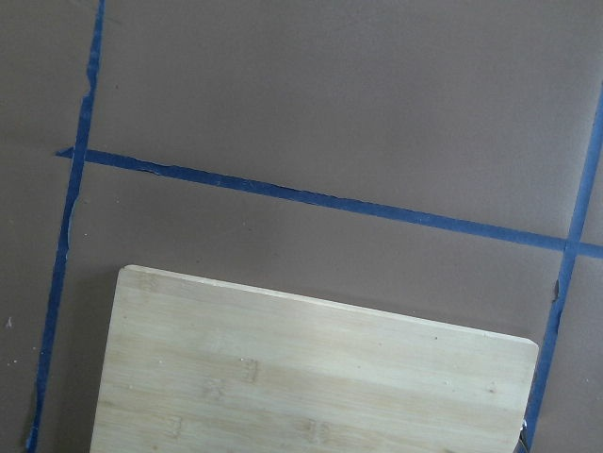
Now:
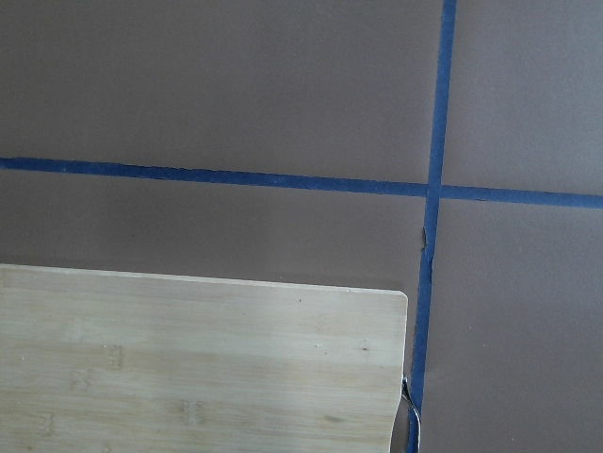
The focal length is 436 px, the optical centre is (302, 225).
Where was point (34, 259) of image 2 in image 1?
[178, 265]
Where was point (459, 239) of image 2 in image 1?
[589, 295]
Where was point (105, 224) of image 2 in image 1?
[251, 240]
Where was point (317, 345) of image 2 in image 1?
[445, 383]
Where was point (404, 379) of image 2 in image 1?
[524, 424]
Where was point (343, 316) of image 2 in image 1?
[474, 358]
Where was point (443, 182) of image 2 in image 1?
[582, 240]
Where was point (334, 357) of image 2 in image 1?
[460, 395]
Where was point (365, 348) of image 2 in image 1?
[491, 390]
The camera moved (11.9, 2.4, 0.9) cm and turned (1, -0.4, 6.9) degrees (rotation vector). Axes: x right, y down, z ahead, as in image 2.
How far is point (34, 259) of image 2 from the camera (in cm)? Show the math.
In image 1: (178, 265)
Lens distortion: small
Without the rotation = (178, 265) rotated by (-1, 0.4, -6.9) degrees = (187, 287)
Parallax in x = 187 - 34 = 153 px
Pixels from centre = 187 - 302 = -115 px
Depth = (focal length * move right - pixels from centre * move ahead) / parallax = (436 * 11.9 - (-115) * 0.9) / 153 = (5188.4 - (-103.5)) / 153 = 5291.9 / 153 = 34.6 cm
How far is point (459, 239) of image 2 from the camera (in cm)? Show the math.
In image 1: (589, 295)
Lens distortion: small
Without the rotation = (589, 295) rotated by (-1, 0.4, -6.9) degrees = (601, 268)
Parallax in x = 601 - 459 = 142 px
Pixels from centre = 601 - 302 = 299 px
Depth = (focal length * move right - pixels from centre * move ahead) / parallax = (436 * 11.9 - 299 * 0.9) / 142 = (5188.4 - 269.1) / 142 = 4919.3 / 142 = 34.6 cm
